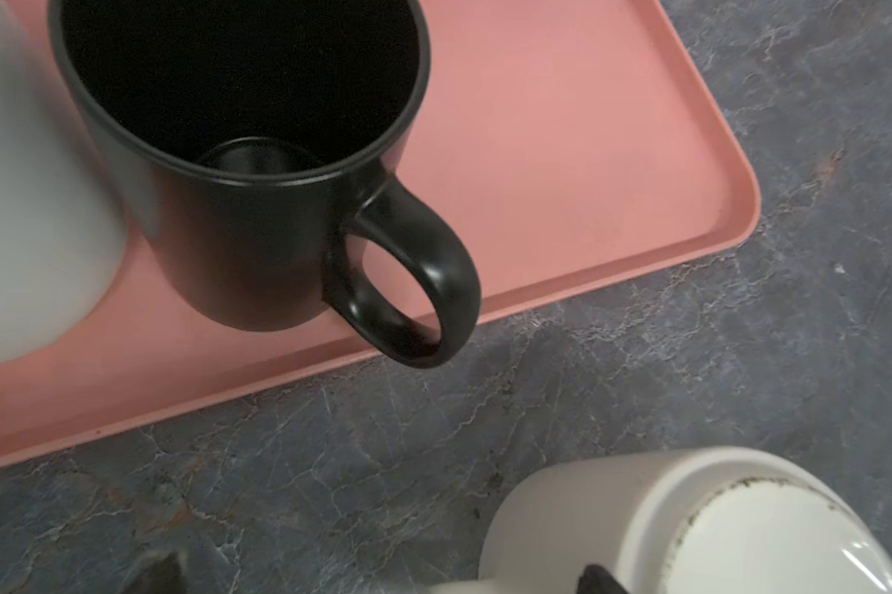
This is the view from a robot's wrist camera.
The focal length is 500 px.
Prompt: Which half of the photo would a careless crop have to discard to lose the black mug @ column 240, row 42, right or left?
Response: left

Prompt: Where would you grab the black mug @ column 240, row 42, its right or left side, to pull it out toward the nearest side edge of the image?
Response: left

